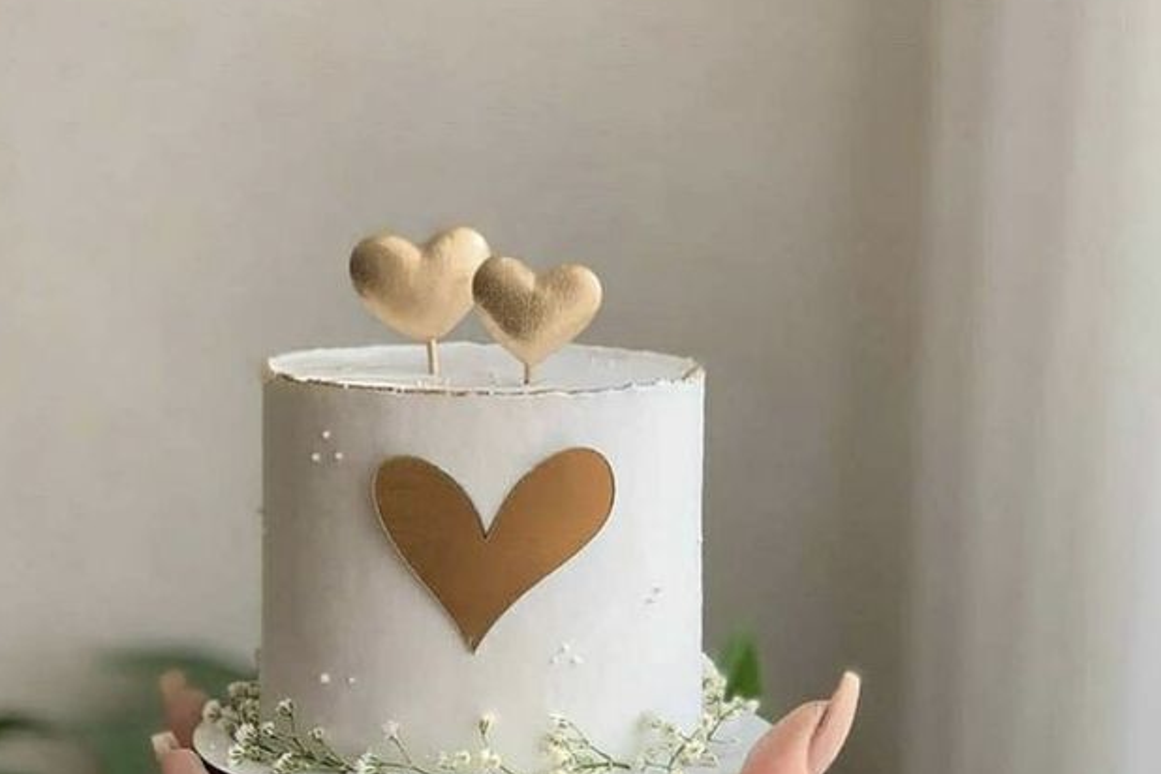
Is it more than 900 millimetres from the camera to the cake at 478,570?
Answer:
Nope
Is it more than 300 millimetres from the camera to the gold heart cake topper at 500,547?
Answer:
Yep
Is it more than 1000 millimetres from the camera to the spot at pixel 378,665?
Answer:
Nope
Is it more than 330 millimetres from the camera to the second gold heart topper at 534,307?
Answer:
Yep
